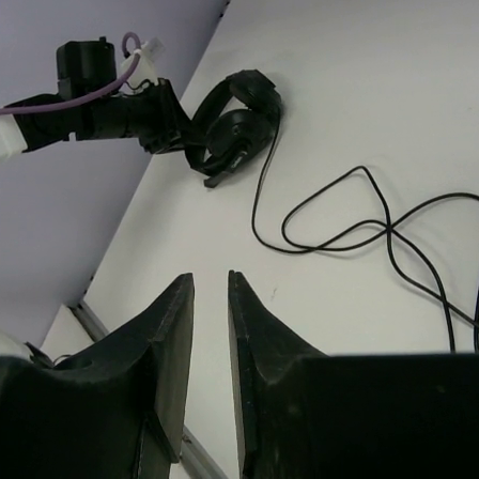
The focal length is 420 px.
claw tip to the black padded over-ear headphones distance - 16.5 inches.
